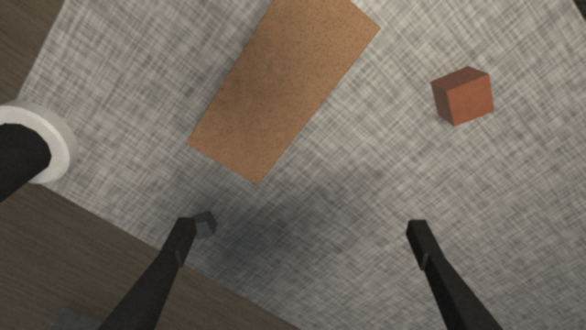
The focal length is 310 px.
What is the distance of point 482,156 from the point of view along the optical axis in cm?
36.2

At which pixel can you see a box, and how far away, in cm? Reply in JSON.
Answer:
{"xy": [280, 82], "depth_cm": 24.0}

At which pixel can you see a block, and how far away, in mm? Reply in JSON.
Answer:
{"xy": [462, 95], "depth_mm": 289}

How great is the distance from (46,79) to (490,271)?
0.597 meters

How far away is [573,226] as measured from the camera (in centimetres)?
41.4

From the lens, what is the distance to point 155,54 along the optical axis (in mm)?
304

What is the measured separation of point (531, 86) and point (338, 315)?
399 millimetres

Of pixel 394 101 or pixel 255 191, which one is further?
pixel 255 191

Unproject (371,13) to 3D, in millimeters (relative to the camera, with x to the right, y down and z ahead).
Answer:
(72, -140, 290)

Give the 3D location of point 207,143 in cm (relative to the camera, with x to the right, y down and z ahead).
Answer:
(-7.2, -1.8, 26.3)

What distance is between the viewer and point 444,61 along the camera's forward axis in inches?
12.27

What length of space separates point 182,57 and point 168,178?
0.465 feet

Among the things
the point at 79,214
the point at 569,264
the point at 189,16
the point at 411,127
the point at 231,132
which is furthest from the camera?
the point at 79,214

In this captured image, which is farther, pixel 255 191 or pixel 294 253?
pixel 294 253

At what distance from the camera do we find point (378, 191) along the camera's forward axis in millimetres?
383

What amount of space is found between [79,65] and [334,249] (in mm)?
360

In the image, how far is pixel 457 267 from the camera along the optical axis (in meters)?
0.446

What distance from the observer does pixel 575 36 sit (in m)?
0.302

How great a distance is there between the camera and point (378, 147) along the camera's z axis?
355 mm
